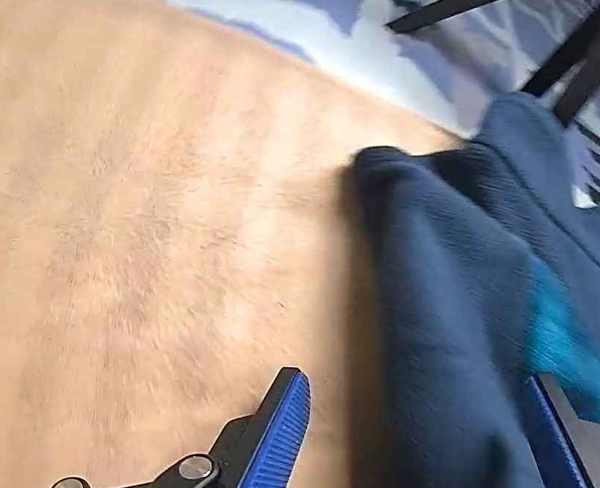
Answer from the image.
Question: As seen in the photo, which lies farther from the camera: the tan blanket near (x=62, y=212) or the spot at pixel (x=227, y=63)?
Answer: The spot at pixel (x=227, y=63).

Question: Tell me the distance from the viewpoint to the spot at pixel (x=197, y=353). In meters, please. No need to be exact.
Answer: Approximately 0.12 meters.

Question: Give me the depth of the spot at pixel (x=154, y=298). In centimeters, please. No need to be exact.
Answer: Approximately 12 centimeters.

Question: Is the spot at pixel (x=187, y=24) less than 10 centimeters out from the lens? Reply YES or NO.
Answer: NO.

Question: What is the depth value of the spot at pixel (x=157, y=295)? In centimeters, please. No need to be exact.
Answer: Approximately 12 centimeters.

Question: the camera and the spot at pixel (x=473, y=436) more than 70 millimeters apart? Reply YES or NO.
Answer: YES.

